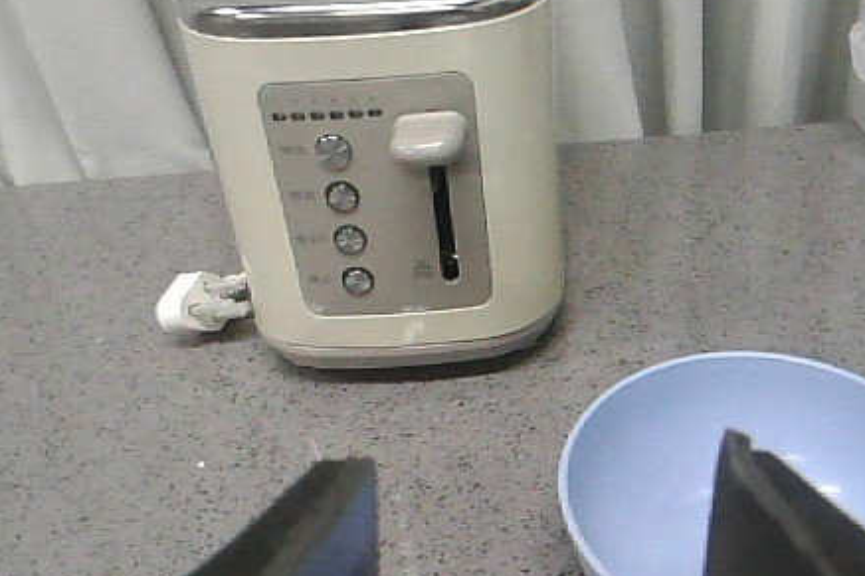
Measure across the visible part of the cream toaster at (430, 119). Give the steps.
True span ≈ 14.0 cm
Opposite edges: (209, 138), (550, 110)
Span in the image = √((550 − 209)² + (138 − 110)²) = 342 px
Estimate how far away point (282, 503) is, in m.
0.100
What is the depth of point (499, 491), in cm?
40.0
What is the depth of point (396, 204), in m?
0.400
